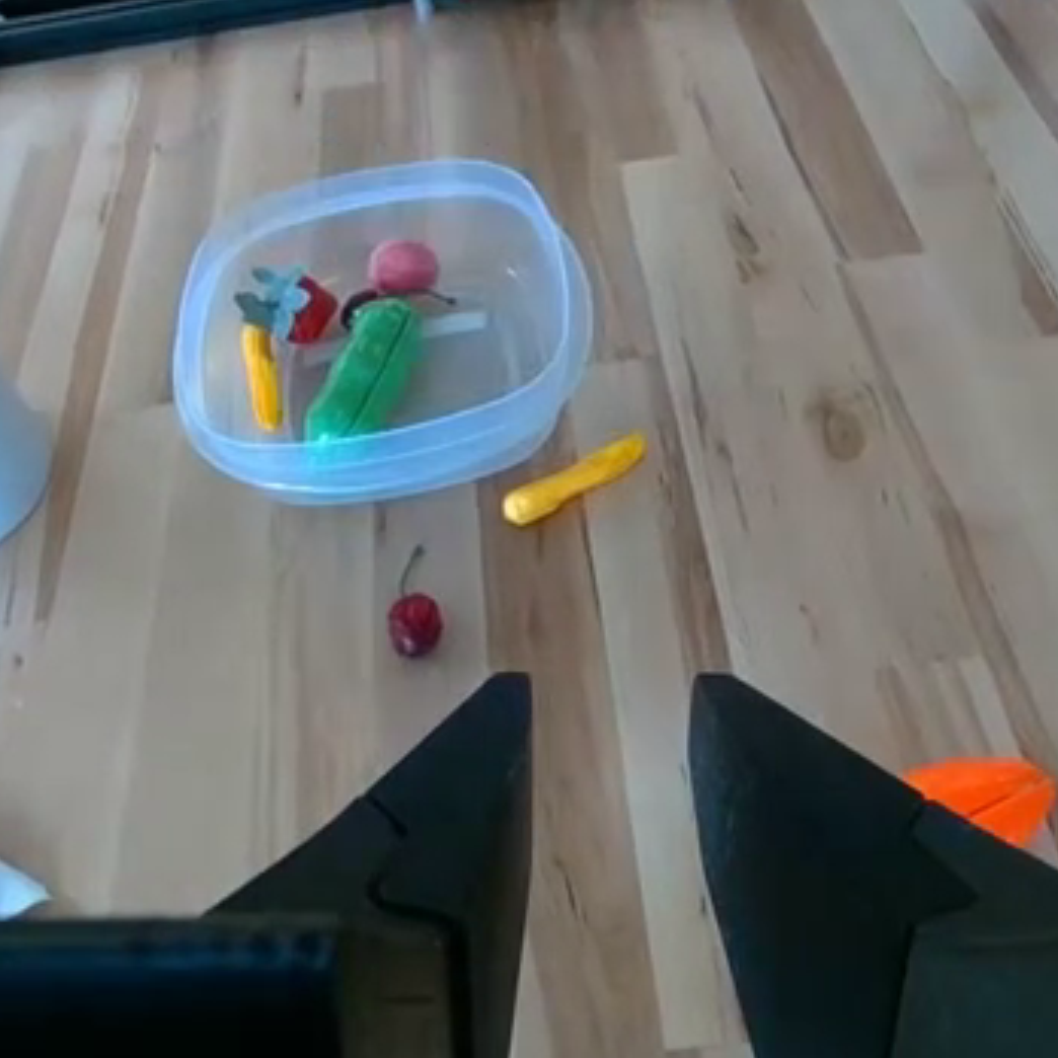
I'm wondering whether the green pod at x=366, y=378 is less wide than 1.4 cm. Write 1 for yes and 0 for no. 0
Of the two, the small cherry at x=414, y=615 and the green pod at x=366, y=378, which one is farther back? the green pod
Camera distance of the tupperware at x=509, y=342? 46.1 cm
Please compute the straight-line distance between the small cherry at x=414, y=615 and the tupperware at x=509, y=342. 15.7 cm
